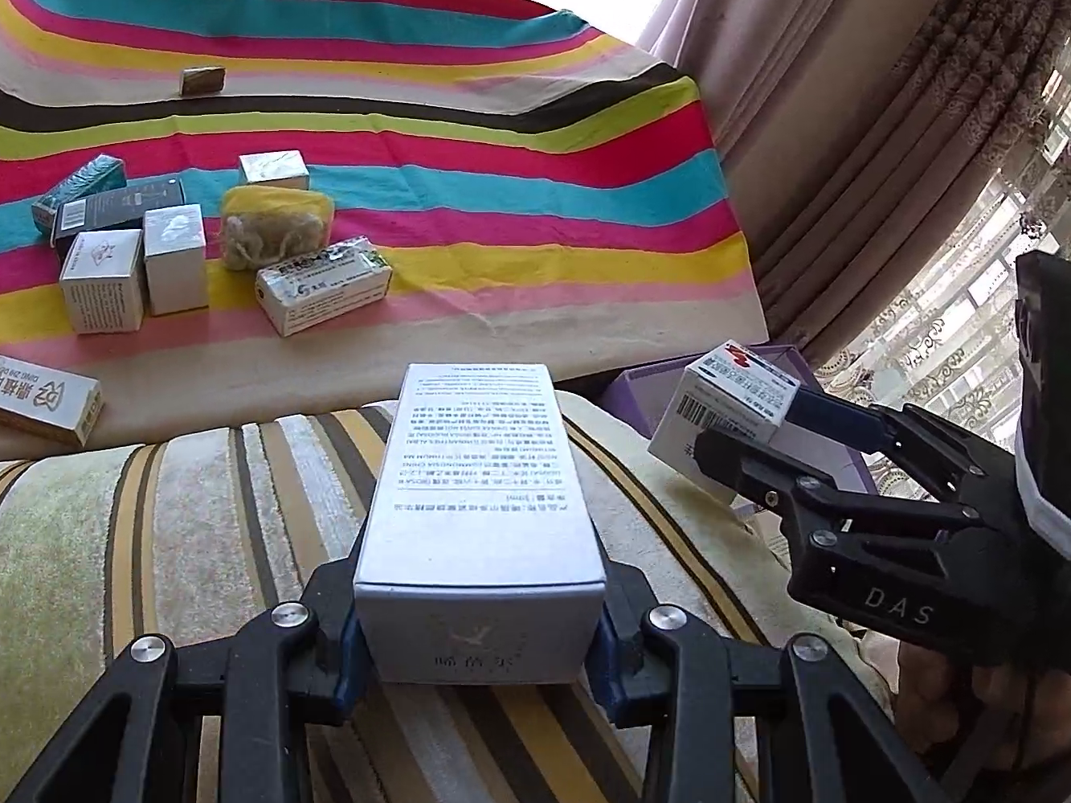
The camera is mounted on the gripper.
The long silver-white box at column 476, row 495 from the striped cushion at column 83, row 559, distance, in millimeters? Tell me briefly.
Answer: Roughly 116 millimetres in a straight line.
Compute the depth of the striped cushion at column 83, row 559 in camera coordinates. Report lengths in millimeters. Tell me briefly.
Answer: Around 102 millimetres.
How wide do my fingers need to spread to hold the long silver-white box at column 476, row 495, in millimeters? Tell me briefly.
Answer: Maybe 41 millimetres.
